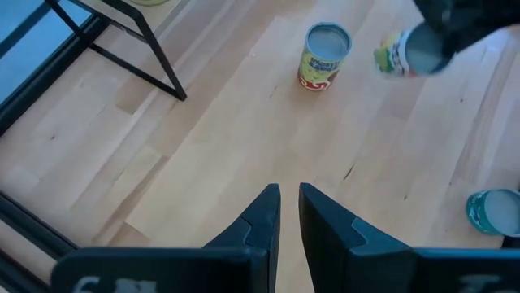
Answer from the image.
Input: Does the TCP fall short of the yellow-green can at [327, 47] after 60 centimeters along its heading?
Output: nope
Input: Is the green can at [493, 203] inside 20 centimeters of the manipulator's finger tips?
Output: nope
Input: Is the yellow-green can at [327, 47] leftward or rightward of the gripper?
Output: right
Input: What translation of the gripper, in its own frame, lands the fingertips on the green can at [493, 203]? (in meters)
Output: 0.304 meters to the right, 0.135 meters down and 0.212 meters forward
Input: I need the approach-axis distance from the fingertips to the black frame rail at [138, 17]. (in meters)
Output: 0.187 meters
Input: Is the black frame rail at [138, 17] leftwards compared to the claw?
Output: yep
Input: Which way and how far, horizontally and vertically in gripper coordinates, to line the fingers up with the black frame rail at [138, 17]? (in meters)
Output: 0.132 meters to the left and 0.089 meters up
